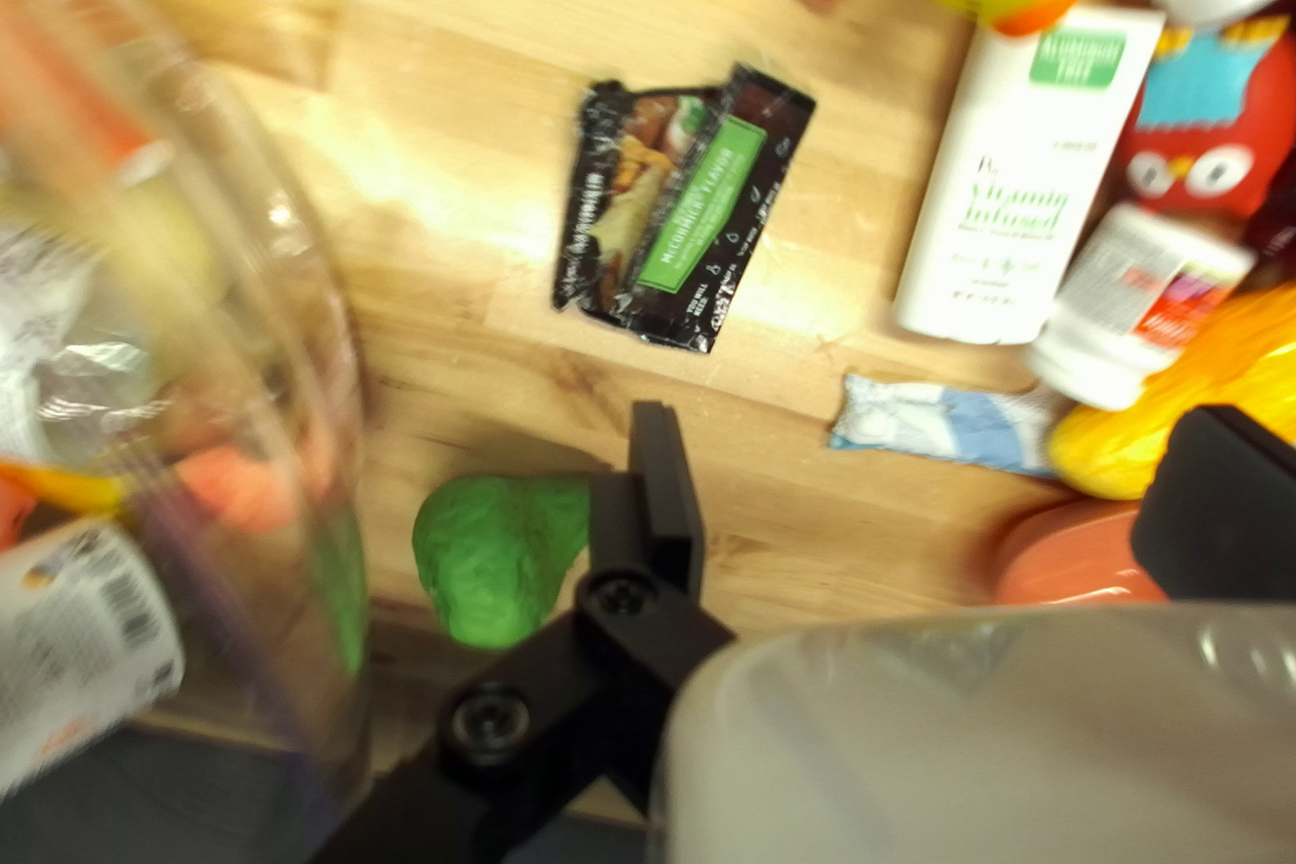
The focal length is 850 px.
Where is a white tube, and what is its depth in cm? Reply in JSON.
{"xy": [1025, 176], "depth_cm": 29.1}
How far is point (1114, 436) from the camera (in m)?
0.33
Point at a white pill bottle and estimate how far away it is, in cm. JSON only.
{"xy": [1137, 305], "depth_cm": 29.9}
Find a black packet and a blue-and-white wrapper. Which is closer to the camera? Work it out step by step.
Black packet: at (689, 208), depth ≈ 31.7 cm
Blue-and-white wrapper: at (944, 424), depth ≈ 36.2 cm
Comparison: 31.7 < 36.2
Closer: black packet
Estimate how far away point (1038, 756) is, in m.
0.07
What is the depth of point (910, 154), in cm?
31.9
